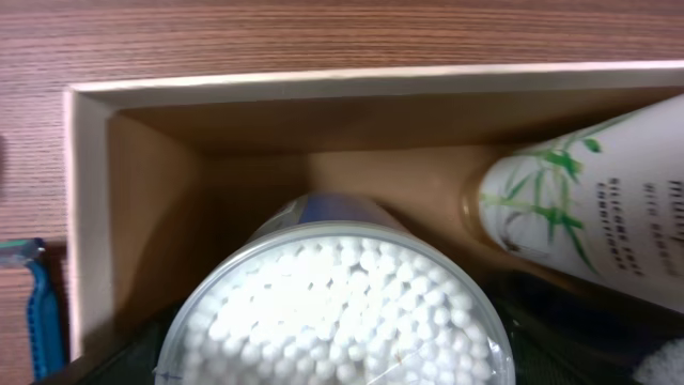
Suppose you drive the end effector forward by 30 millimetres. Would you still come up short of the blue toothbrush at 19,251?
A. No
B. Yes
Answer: B
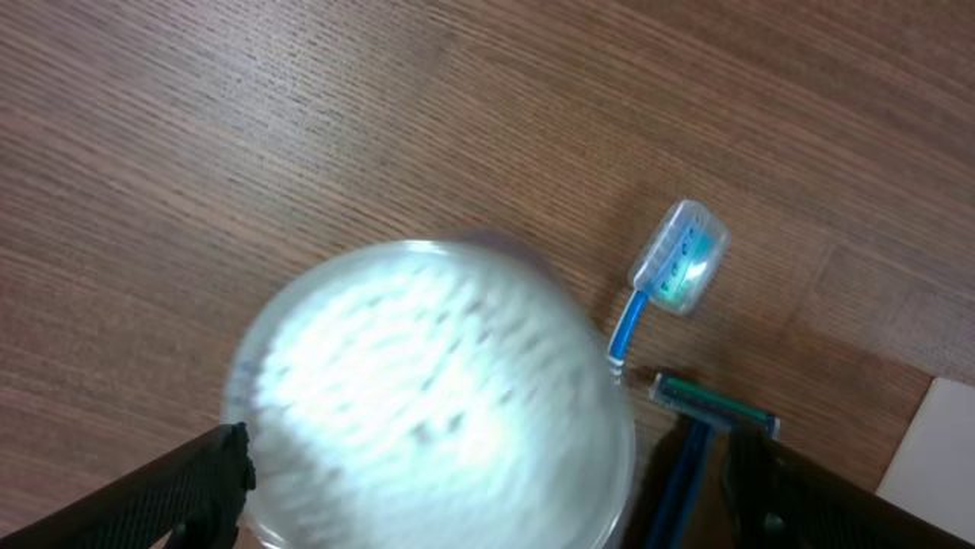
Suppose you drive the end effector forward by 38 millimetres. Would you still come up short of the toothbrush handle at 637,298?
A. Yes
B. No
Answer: A
